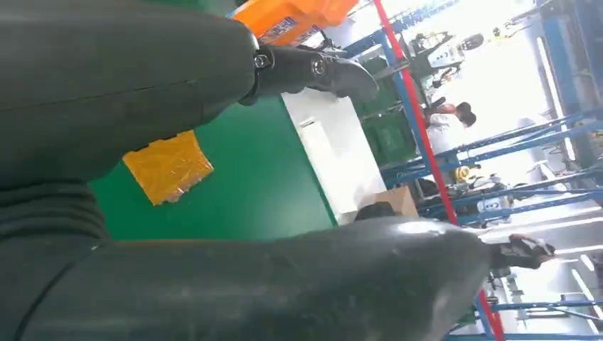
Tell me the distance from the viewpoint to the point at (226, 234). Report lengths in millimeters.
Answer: I'd say 493 millimeters.
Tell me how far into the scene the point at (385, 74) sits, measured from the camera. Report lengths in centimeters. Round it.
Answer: I'd estimate 245 centimeters.
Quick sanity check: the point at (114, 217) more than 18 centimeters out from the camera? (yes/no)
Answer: yes
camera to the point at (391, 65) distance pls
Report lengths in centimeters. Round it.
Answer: The point at (391, 65) sits about 240 centimeters away.
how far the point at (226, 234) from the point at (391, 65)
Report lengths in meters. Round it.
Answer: Estimated: 2.28 meters.
